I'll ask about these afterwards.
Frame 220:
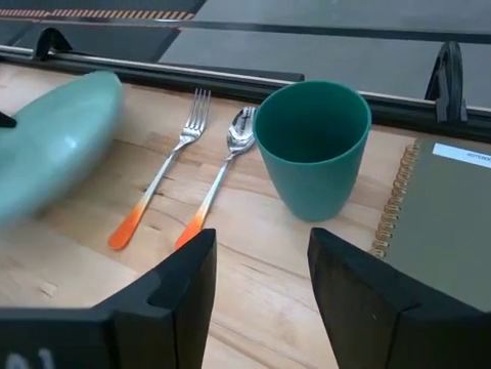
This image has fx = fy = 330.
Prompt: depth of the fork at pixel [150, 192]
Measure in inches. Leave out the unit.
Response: 13.8

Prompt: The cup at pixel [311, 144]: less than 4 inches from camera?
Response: nope

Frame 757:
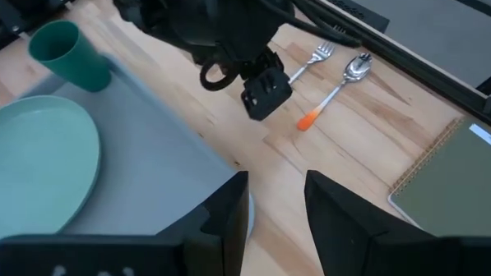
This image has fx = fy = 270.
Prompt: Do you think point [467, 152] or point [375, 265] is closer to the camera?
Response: point [375, 265]

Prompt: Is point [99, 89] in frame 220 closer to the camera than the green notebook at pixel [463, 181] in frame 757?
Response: nope

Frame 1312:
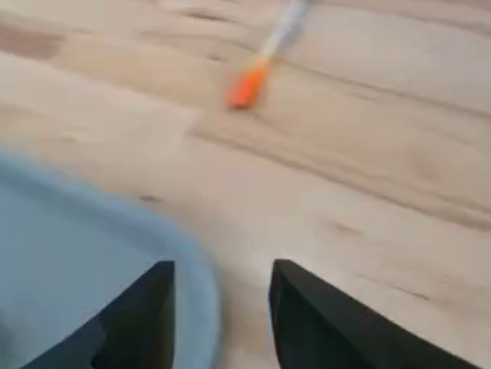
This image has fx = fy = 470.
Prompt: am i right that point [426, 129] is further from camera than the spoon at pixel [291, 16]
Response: nope

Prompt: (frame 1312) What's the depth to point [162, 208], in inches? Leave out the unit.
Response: 11.7

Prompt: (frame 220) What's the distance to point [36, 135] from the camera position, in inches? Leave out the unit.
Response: 17.2

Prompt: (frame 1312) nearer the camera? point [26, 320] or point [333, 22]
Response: point [26, 320]

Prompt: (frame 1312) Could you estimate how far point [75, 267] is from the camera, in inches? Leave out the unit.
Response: 11.2

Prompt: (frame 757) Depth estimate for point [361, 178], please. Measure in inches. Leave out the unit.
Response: 14.7

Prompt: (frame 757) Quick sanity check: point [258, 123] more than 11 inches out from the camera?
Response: yep

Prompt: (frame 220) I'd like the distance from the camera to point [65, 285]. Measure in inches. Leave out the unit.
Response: 12.3

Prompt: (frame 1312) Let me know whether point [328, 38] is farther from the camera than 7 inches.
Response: yep

